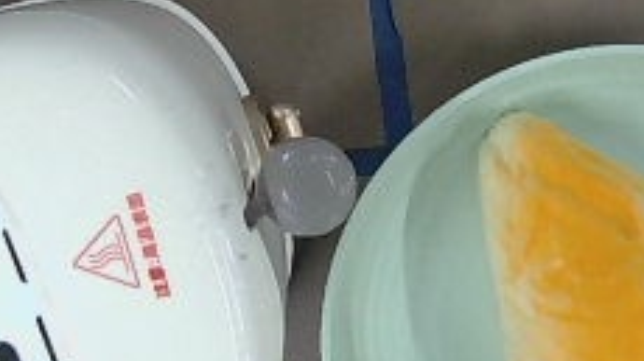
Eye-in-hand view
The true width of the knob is 24 mm.
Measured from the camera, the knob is 310 mm away.
